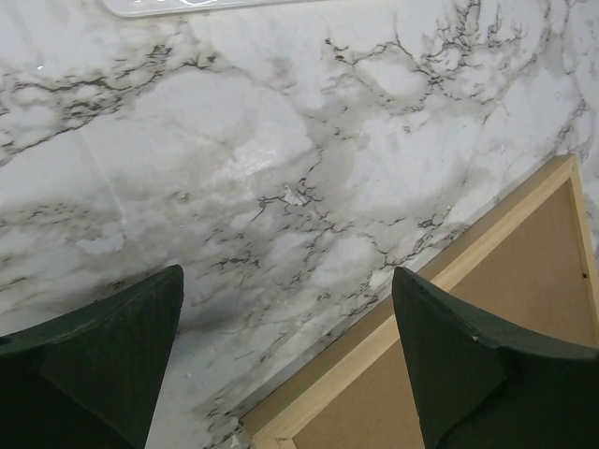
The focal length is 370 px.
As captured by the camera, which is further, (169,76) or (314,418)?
(314,418)

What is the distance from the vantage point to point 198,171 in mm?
158

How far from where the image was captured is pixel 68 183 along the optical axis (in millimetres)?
133

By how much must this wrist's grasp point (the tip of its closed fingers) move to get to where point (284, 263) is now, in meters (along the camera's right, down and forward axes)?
(-0.002, -0.002, 0.033)

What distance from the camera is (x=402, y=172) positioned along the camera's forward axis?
0.732ft

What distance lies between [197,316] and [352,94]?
0.140 metres

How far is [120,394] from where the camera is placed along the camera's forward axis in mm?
97

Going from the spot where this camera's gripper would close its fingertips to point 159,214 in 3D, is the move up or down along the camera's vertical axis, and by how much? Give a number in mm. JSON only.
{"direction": "up", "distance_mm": 25}

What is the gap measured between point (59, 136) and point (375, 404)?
201 mm

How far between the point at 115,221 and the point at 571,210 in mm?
359

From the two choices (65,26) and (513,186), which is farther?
(513,186)

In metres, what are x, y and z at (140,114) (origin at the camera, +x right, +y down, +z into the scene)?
(-0.064, -0.046, 0.145)

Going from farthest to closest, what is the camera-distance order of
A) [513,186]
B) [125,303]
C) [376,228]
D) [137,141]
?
[513,186]
[376,228]
[137,141]
[125,303]

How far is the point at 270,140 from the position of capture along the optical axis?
0.176m

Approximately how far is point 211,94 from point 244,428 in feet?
0.497

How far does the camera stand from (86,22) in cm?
13.4

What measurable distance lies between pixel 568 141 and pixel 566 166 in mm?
50

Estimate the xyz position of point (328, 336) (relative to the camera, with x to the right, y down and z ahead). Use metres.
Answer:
(0.014, 0.058, 0.199)

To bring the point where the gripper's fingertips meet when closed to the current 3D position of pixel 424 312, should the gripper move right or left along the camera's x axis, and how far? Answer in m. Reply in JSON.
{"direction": "right", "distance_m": 0.043}

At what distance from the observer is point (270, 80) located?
174mm

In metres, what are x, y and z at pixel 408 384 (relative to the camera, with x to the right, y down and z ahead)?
(0.064, 0.095, 0.222)

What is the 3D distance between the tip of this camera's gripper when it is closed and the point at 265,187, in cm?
4.8

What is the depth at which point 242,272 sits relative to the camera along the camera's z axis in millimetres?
171

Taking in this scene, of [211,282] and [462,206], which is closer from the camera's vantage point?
[211,282]

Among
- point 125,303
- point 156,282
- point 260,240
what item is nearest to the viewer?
point 125,303

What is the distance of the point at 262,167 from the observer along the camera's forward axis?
0.571 ft

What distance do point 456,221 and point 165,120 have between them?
0.196 m
